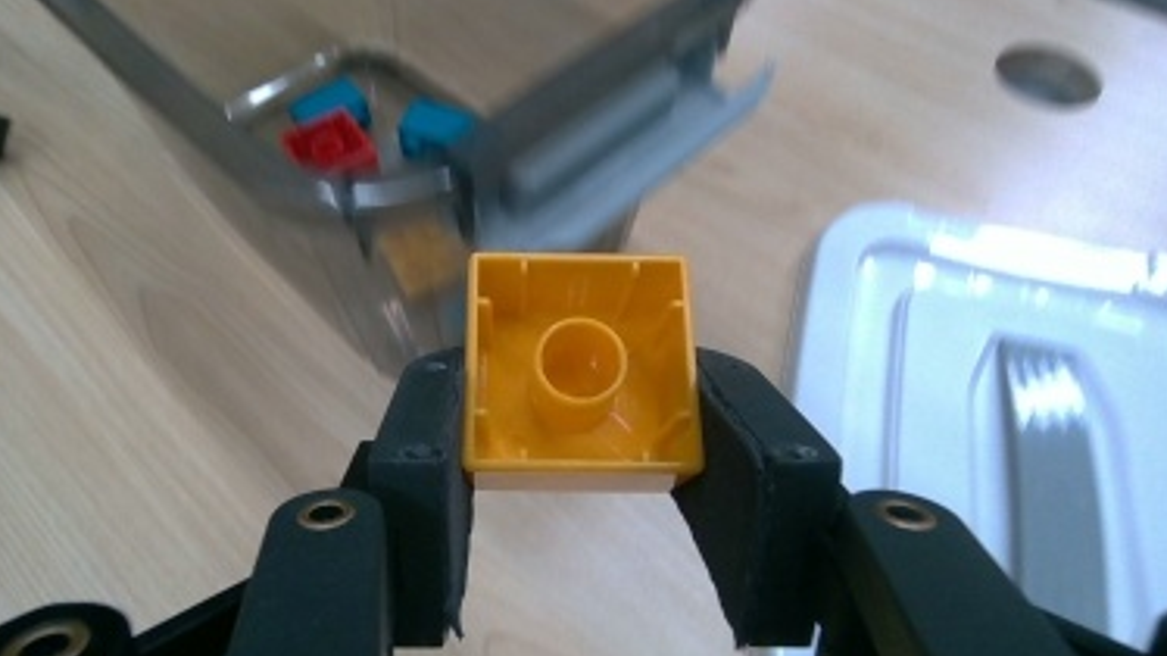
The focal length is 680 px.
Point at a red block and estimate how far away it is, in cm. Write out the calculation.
Pixel: (329, 145)
Edges: (282, 142), (372, 142)
Size in the image = 372 - 282 = 90 px
True size ~ 3.9 cm
Distance from the camera = focal length * true size / size in the image = 680 * 3.9 / 90 = 29.5 cm
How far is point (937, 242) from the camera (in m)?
0.279
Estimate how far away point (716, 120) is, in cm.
16.6
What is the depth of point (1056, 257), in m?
0.276
